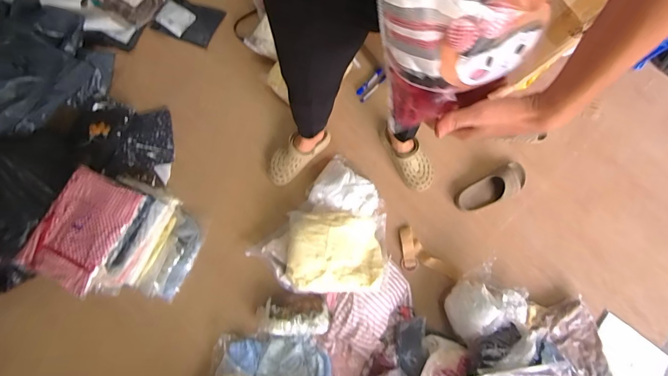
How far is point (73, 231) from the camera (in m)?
0.969
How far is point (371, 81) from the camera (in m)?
1.296
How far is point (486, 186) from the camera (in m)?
1.168
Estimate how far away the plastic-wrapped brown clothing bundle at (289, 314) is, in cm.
111.0
